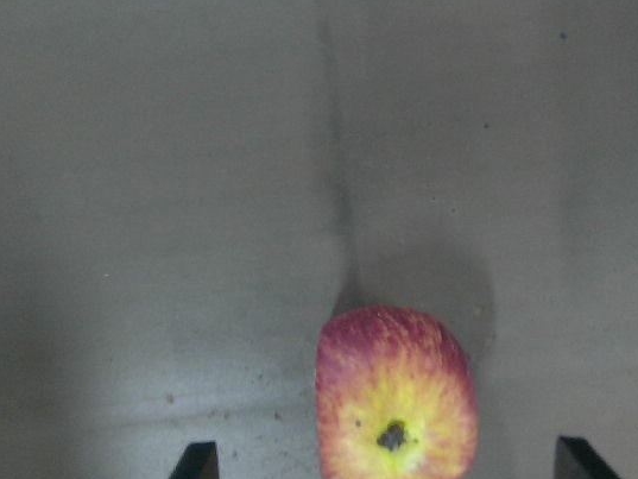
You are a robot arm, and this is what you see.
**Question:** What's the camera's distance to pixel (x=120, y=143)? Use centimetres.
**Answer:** 23.9 cm.

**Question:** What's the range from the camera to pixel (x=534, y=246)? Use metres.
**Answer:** 0.233 m.

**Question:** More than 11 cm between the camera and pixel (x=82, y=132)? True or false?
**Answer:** True.

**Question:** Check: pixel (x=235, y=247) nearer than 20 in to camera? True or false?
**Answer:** True.

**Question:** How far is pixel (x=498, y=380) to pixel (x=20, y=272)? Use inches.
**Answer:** 8.4 in.

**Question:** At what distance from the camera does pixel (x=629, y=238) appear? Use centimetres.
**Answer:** 23.1 cm.

